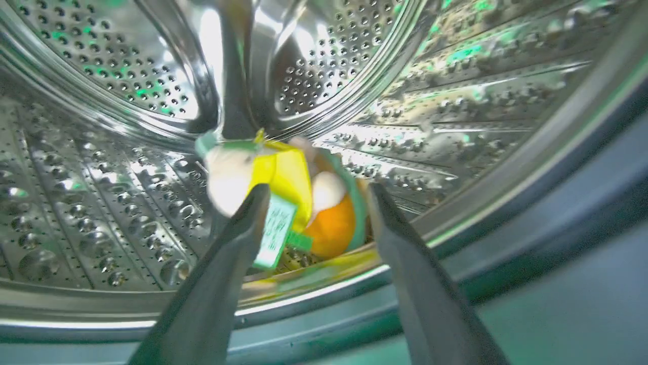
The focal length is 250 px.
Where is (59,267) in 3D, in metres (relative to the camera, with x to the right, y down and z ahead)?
(-0.157, 0.055, 0.140)

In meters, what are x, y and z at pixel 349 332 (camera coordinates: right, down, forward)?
(0.014, 0.083, 0.130)

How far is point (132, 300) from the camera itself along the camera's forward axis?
0.485 feet

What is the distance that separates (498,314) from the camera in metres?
0.10

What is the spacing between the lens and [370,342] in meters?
0.13

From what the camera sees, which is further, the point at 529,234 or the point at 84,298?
the point at 84,298

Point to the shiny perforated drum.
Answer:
(91, 152)

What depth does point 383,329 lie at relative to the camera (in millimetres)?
126

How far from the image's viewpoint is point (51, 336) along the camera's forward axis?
0.12 m

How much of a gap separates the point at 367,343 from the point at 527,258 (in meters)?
0.09

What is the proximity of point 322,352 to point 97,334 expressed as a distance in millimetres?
124

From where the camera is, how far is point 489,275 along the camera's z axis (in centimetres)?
11.2

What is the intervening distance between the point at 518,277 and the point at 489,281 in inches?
0.46

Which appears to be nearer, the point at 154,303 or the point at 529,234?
the point at 529,234

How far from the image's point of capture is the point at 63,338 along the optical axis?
12.1 cm

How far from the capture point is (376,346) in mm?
125
